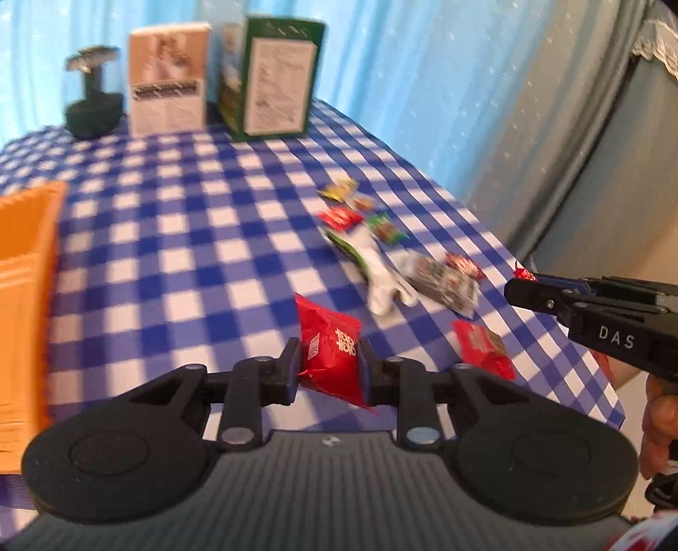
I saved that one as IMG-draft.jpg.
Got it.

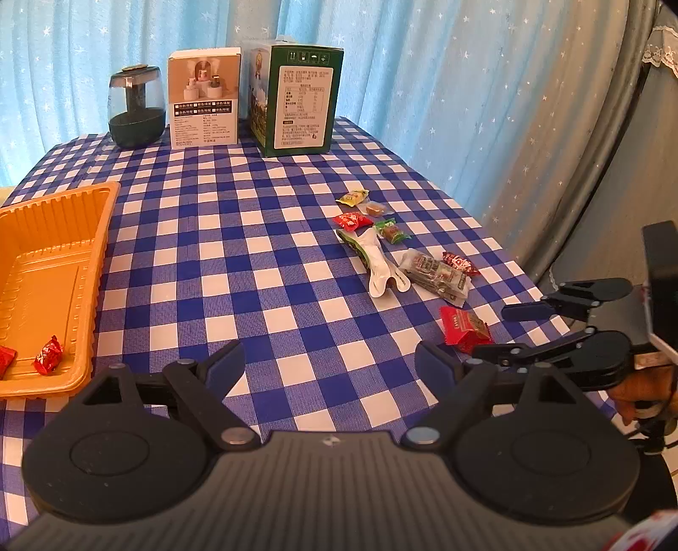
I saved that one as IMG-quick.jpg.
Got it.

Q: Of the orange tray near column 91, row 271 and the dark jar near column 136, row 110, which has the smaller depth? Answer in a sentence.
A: It looks like the orange tray is nearer.
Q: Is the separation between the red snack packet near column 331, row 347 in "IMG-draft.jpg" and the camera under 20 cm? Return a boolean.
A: true
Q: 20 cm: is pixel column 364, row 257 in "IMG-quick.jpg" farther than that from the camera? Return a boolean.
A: true
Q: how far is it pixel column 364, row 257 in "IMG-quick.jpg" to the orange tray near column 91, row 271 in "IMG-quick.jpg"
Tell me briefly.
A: Just about 27.7 cm.
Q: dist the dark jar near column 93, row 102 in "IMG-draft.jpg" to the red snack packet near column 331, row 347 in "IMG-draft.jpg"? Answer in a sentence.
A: That's roughly 58.3 cm.
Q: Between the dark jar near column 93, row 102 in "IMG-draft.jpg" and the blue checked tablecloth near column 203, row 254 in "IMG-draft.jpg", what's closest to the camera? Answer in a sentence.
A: The blue checked tablecloth is closer.
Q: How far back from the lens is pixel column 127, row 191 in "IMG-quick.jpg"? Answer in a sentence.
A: I'd say 40.2 cm.
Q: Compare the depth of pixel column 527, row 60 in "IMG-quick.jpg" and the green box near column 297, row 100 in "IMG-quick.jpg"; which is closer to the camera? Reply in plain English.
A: The green box near column 297, row 100 in "IMG-quick.jpg", by the look of it.
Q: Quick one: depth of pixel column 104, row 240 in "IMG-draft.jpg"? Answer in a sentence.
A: Pixel column 104, row 240 in "IMG-draft.jpg" sits about 26.8 cm away.
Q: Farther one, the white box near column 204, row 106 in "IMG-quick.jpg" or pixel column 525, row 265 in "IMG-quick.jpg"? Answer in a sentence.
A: That would be pixel column 525, row 265 in "IMG-quick.jpg".
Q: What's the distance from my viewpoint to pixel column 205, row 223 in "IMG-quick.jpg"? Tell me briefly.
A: Approximately 37.8 cm.
